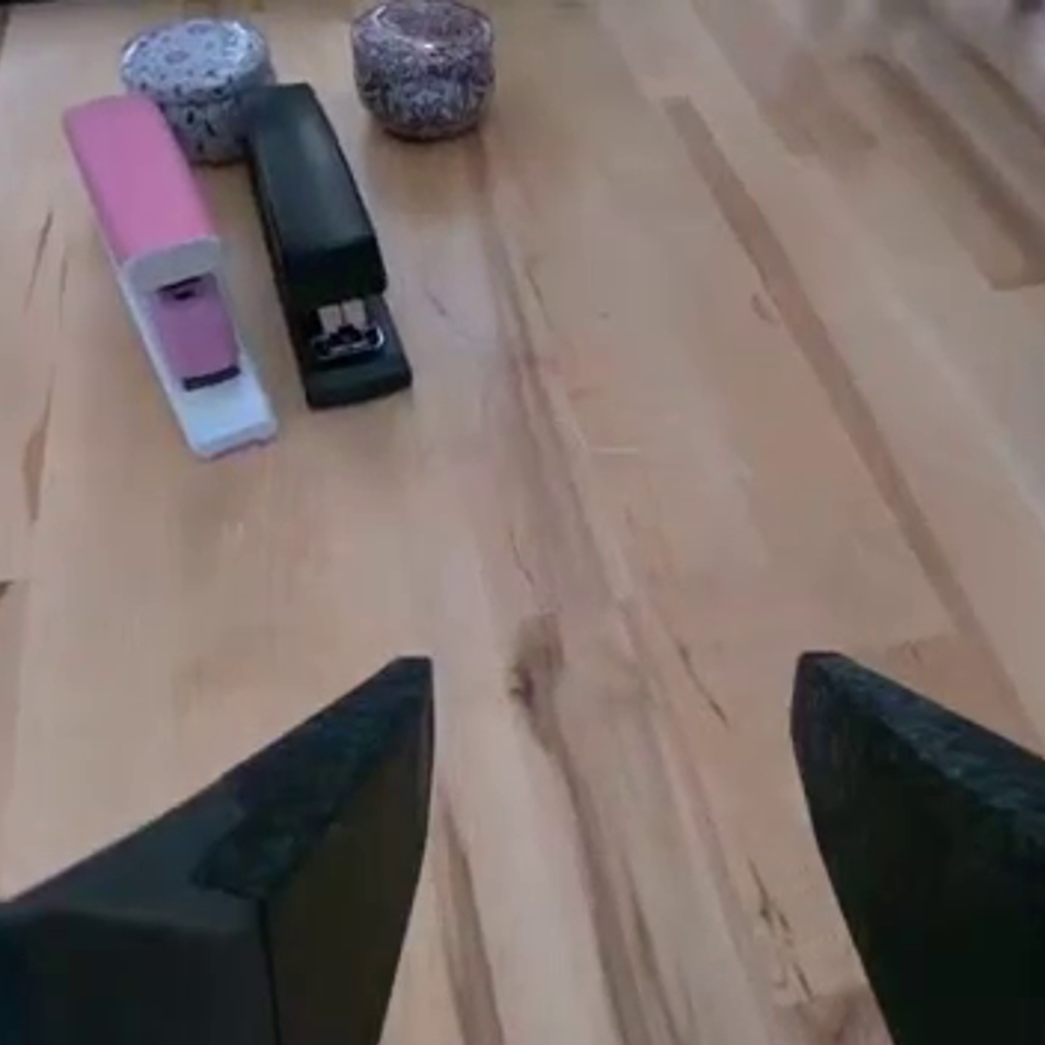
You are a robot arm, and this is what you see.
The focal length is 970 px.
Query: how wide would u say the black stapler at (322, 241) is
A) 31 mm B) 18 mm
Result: A)
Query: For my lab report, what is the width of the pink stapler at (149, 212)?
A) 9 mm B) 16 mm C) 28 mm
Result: C)
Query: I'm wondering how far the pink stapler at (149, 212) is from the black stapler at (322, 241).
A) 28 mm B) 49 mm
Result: B)
